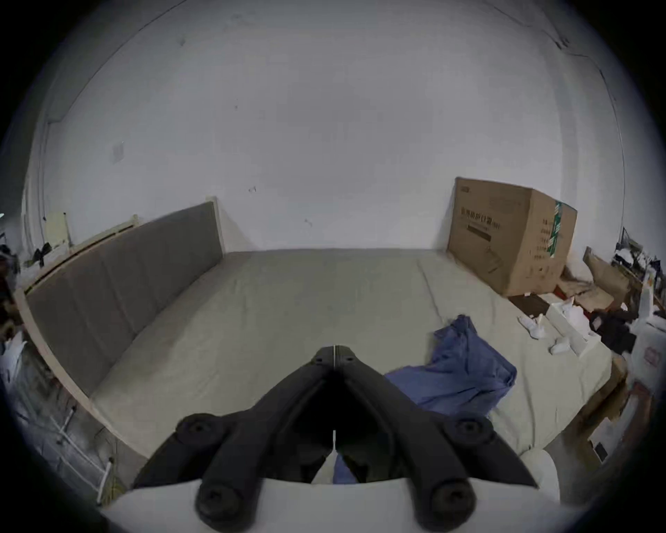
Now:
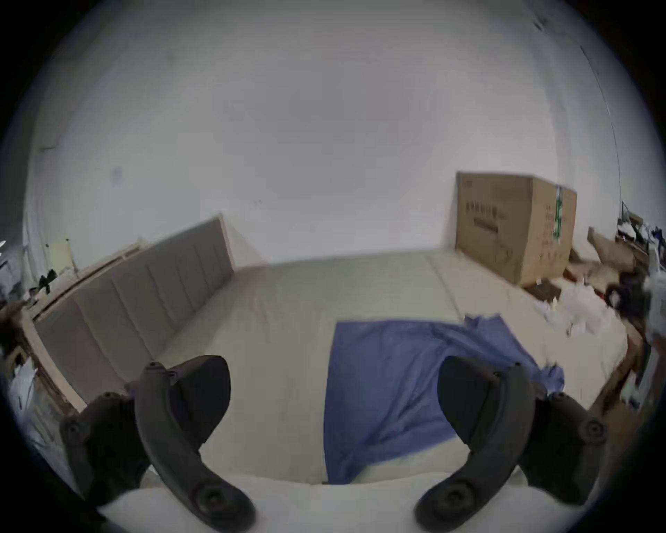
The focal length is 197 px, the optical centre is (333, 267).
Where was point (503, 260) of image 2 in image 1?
[492, 269]
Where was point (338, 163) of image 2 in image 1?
[335, 156]
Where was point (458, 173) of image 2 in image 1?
[457, 178]
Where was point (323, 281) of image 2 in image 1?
[307, 273]
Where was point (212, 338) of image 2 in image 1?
[189, 321]
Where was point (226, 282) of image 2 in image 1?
[213, 266]
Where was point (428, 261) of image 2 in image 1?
[416, 262]
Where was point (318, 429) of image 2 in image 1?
hidden
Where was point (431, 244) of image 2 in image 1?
[423, 245]
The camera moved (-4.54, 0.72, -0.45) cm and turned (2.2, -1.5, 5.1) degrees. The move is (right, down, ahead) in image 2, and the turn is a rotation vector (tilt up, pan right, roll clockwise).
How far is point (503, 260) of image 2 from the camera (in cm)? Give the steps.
Match in image 1: (492, 269)
Lens distortion: too large to triangulate
Estimated depth ≈ 73.5 cm
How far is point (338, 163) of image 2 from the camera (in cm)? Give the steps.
Match in image 1: (335, 156)
Lens distortion: too large to triangulate
Estimated depth ≈ 101.4 cm
